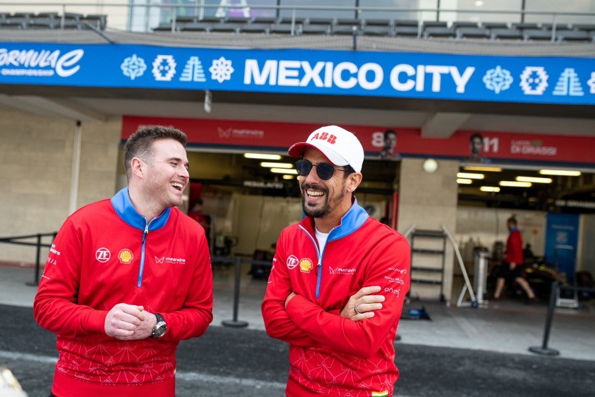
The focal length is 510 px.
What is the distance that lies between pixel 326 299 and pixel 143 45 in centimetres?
673

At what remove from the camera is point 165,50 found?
7.78m

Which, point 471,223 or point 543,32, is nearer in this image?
point 543,32

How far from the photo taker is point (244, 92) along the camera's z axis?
26.0ft

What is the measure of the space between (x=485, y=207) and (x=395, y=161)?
6002 mm

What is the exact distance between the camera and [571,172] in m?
11.6

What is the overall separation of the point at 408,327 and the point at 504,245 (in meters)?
10.3

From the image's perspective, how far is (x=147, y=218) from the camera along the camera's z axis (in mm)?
2281

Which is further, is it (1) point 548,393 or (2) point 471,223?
(2) point 471,223

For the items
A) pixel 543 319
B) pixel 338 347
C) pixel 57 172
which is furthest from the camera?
pixel 57 172

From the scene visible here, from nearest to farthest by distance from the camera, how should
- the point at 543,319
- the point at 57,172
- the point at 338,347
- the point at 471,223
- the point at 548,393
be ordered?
the point at 338,347
the point at 548,393
the point at 543,319
the point at 57,172
the point at 471,223

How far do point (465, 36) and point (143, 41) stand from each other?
20.5 feet

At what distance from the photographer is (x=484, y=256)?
10.5 m

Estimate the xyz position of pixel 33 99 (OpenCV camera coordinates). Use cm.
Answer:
(-490, -183, 953)

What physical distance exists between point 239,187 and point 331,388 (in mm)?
14217

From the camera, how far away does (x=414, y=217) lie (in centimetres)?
1092

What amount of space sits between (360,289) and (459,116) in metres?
7.15

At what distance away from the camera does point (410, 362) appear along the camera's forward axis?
589 centimetres

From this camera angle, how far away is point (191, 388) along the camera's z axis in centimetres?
467

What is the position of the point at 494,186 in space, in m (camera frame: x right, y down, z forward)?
(6.60, -0.39, 17.17)

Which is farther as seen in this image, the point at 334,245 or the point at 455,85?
the point at 455,85

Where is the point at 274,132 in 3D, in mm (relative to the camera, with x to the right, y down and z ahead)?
(-506, -1417, 11062)

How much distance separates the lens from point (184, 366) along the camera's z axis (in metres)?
5.24
